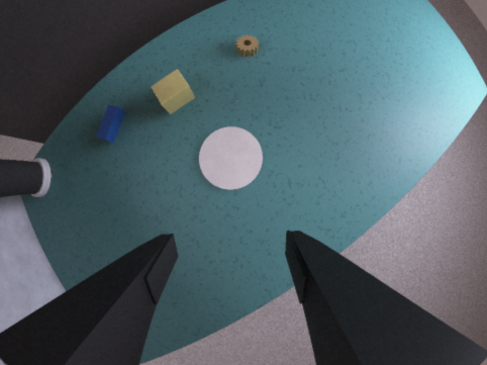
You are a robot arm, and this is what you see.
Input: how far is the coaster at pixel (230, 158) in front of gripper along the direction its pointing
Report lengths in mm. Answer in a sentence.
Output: Along the tool axis, the coaster sits beyond the tool tip by 243 mm.
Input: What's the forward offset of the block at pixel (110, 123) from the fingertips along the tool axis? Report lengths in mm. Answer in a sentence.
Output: Along the gripper's pointing direction, the block at pixel (110, 123) lies ahead of the fingertips by 238 mm.
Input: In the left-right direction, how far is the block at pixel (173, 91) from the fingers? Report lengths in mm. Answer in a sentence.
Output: The lateral offset of the block at pixel (173, 91) from the gripper fingertips is 101 mm to the left.
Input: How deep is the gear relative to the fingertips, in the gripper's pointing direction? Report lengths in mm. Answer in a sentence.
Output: Projected onto the approach axis, the distance from the fingertips to the gear comes to 281 mm.
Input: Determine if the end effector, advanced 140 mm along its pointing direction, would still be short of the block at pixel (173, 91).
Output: yes
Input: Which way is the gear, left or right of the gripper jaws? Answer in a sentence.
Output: For alignment with the gear, the direction of travel is right.
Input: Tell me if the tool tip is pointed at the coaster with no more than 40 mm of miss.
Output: yes
